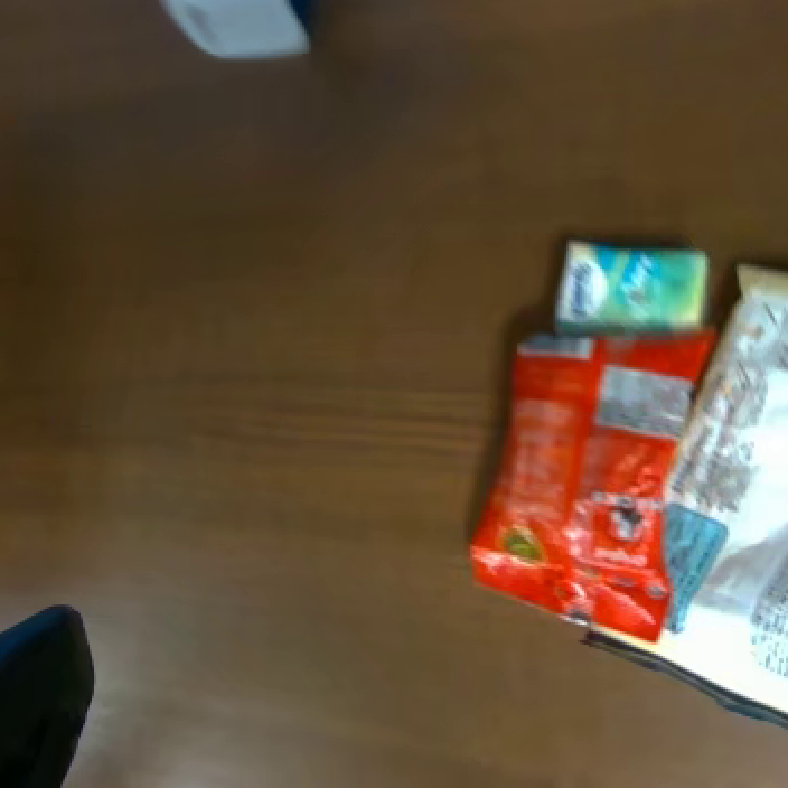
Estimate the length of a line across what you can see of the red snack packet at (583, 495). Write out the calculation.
Actual span ≈ 14.7 cm
Edges: (563, 613), (610, 340)
Span in the image = √((610 − 563)² + (613 − 340)²) = 277 px
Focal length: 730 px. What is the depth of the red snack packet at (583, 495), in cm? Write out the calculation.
Distance from the camera = focal length × actual span / span in the image = 730 × 14.7 / 277 = 38.7 cm
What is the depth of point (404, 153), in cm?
48.1
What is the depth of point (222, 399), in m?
0.498
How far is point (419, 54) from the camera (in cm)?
48.8
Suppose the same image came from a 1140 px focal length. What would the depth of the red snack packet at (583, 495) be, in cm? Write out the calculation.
Distance from the camera = focal length × actual span / span in the image = 1140 × 14.7 / 277 = 60.5 cm
